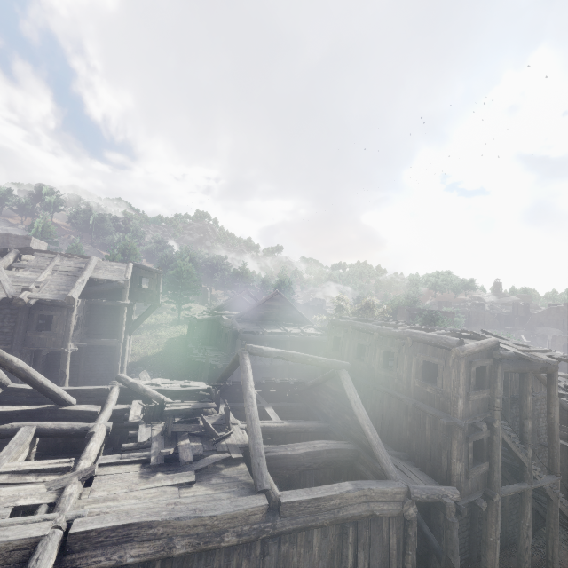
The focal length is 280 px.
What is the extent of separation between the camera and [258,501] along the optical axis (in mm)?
7387

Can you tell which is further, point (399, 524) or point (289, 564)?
point (399, 524)

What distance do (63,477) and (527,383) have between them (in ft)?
56.4

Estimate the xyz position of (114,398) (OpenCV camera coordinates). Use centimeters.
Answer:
(-748, 502, 1250)

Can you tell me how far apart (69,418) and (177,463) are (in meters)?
5.53

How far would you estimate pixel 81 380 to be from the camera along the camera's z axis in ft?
68.8

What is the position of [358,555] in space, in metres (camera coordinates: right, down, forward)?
(2.13, 7.79, 8.16)

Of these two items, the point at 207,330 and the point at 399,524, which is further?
the point at 207,330

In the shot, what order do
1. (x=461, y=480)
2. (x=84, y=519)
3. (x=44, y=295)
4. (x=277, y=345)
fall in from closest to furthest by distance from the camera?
(x=84, y=519), (x=461, y=480), (x=44, y=295), (x=277, y=345)

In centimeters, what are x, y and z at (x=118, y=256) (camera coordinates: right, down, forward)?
(-1708, -289, 2931)

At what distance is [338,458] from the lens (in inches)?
421

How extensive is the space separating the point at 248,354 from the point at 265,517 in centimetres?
559

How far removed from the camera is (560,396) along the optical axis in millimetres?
17469

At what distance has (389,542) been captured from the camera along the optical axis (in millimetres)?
8625

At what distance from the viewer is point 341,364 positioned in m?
13.3

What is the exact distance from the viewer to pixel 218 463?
8.73 m

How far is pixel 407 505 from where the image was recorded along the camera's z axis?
28.9 ft

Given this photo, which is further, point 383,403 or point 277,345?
point 277,345

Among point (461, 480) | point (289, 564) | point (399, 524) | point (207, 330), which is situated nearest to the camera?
point (289, 564)

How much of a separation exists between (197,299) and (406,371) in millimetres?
65445

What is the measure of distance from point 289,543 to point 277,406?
6.84 m

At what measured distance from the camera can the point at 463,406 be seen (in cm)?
1091

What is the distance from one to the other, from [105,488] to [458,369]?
12.0m
